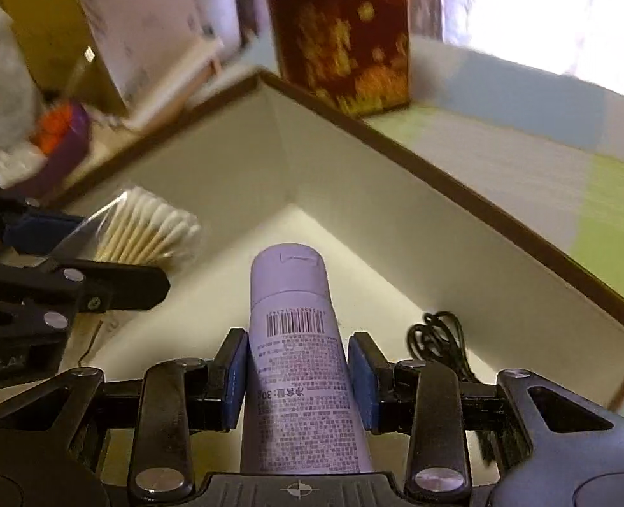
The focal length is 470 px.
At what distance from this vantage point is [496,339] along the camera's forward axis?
0.765 feet

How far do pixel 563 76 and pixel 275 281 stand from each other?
418mm

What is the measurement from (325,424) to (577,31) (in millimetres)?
1384

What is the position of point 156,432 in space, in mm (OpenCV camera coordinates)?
(-25, 29, 70)

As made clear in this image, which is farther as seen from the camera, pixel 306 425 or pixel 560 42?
pixel 560 42

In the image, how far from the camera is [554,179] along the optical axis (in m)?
0.335

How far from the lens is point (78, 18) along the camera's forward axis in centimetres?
80.4

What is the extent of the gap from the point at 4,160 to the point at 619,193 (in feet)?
3.266

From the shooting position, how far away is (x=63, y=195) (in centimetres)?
22.6

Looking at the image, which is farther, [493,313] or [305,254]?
[493,313]

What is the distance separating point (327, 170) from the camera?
272 mm

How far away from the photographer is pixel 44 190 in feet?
2.662

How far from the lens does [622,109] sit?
0.373 meters

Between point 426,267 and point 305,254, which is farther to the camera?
point 426,267

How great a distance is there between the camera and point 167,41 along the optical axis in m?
1.080

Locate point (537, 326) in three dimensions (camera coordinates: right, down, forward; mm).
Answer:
(102, 34, 196)

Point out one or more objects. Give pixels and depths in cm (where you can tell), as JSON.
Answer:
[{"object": "black cable", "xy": [440, 339]}, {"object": "purple tube", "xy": [297, 361], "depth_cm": 12.3}]

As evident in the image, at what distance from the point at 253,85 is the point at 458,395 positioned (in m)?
0.229
